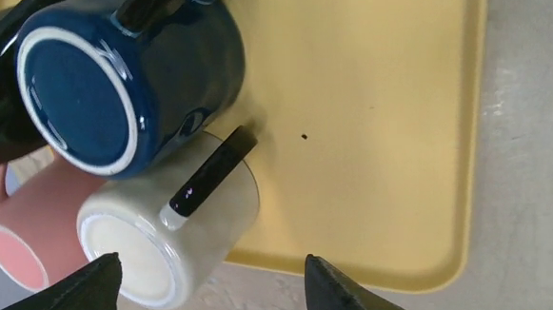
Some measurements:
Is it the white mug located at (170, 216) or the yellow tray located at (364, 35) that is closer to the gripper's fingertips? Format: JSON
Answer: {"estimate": "white mug"}
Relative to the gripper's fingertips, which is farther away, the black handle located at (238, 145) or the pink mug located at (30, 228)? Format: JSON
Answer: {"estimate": "pink mug"}
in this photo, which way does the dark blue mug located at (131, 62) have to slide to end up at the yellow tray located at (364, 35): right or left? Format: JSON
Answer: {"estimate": "right"}
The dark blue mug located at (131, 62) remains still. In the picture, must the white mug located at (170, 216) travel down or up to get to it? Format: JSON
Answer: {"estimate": "up"}
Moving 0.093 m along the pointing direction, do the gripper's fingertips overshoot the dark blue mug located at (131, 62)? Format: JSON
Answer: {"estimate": true}
